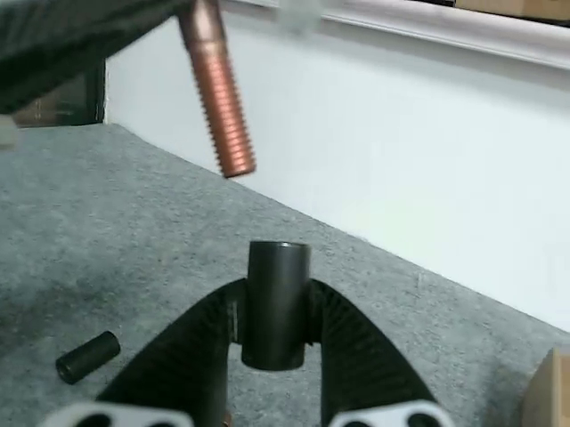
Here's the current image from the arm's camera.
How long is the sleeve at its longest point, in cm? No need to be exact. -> 3 cm.
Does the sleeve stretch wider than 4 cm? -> No.
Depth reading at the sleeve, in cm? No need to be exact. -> 10 cm.
